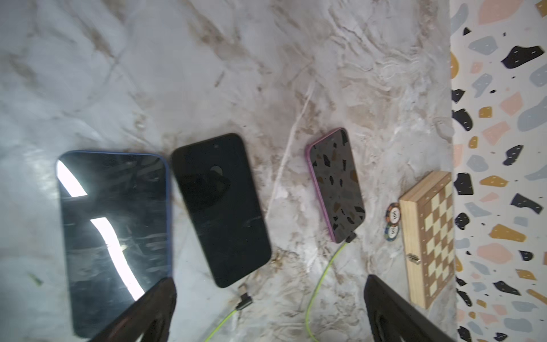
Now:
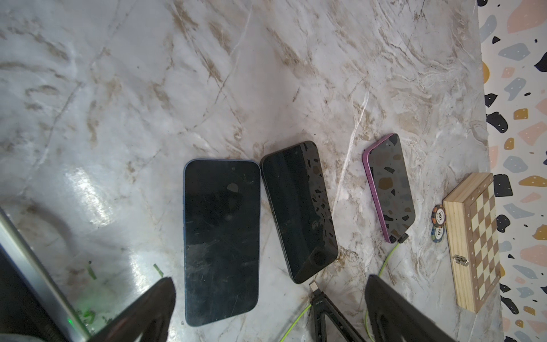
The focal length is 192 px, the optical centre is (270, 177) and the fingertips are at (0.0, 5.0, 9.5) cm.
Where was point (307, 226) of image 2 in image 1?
[233, 227]
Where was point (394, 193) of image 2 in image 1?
[341, 192]
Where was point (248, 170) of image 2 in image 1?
[151, 165]
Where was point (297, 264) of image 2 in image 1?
[220, 267]
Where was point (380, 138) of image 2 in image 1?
[327, 132]
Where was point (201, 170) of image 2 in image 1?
[84, 163]
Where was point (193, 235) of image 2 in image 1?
[76, 239]
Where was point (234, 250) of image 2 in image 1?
[136, 255]
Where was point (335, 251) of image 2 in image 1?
[268, 252]
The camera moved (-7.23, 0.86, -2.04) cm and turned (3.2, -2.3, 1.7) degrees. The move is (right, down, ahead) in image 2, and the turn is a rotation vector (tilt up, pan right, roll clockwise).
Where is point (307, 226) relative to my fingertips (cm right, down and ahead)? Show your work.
In image 1: (233, 227)
Lens distortion: small
Corrected for the turn = (233, 227) rotated by (-3.2, 2.3, -1.7) degrees = (242, 239)
Shift in x = 242 - 307 = -65 px
Pixels from centre = 242 - 270 = -28 px
Depth = (focal length × move right - pixels from centre × move ahead) / shift = (192 × (-7.23) - (-28) × (-2.04)) / (-65) = (-1388.16 - 57.12) / (-65) = -1445.28 / (-65) = 22.2 cm
Right of the camera ≈ 4.3 cm
Down from the camera ≈ 5.2 cm
From the fingertips = (right, down, depth) - fingertips = (4.3, 5.2, 22.2) - (0.0, 5.0, 9.5) = (4.3, 0.2, 12.7) cm
Between the fingers? no
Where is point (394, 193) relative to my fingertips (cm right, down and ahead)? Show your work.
In image 1: (341, 192)
Lens distortion: small
Corrected for the turn = (341, 192) rotated by (-3.2, 2.3, -1.7) degrees = (351, 201)
Shift in x = 351 - 394 = -43 px
Pixels from centre = 351 - 270 = 81 px
Depth = (focal length × move right - pixels from centre × move ahead) / shift = (192 × (-7.23) - 81 × (-2.04)) / (-43) = (-1388.16 - (-165.24)) / (-43) = -1222.92 / (-43) = 28.4 cm
Right of the camera ≈ 18.4 cm
Down from the camera ≈ 2.2 cm
From the fingertips = (right, down, depth) - fingertips = (18.4, 2.2, 28.4) - (0.0, 5.0, 9.5) = (18.4, -2.8, 18.9) cm
Between the fingers? no
